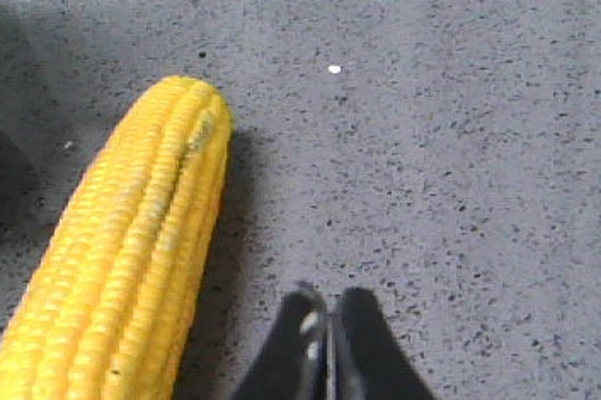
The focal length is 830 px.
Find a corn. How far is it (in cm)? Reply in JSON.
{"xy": [74, 395], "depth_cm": 20.4}
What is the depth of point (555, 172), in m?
0.31
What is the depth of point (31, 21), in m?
0.44
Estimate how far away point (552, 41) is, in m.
0.37
